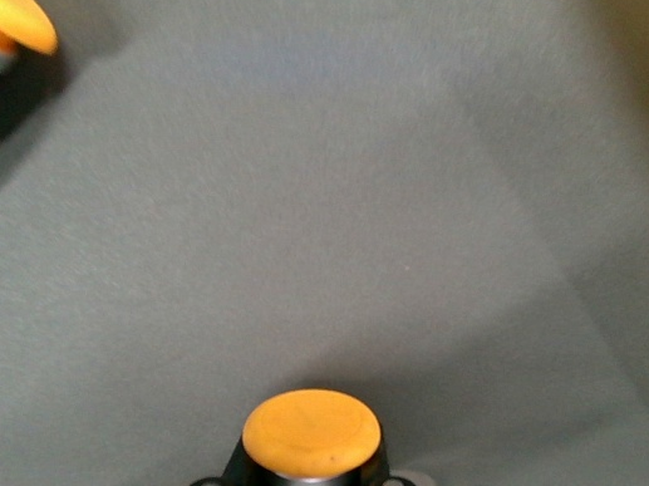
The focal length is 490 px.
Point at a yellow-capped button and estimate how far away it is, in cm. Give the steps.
Pixel: (301, 432)
Edges: (242, 433), (379, 433)
Apparent span = 379 - 242 = 137 px
Real span ~ 3.8 cm
Depth = focal length * real span / apparent span = 490 * 3.8 / 137 = 13.6 cm
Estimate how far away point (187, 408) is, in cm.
16.2
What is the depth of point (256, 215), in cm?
15.0
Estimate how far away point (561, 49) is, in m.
0.14
